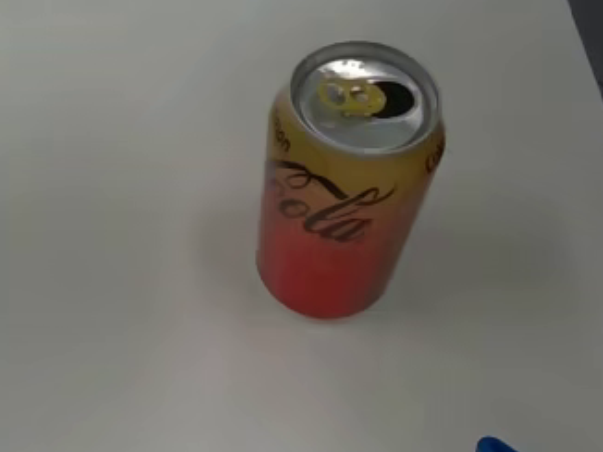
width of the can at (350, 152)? 6.1 cm
